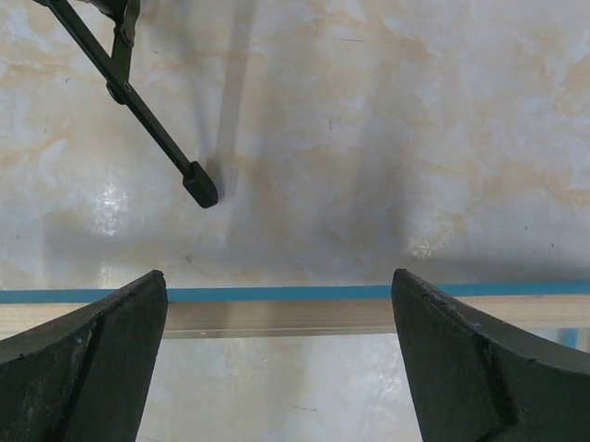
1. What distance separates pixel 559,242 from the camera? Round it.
19 centimetres
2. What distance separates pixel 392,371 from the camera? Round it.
20 centimetres
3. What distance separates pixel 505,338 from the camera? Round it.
8 centimetres
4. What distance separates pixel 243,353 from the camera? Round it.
21 centimetres
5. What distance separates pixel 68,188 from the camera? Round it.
21 centimetres
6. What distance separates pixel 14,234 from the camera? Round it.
22 centimetres
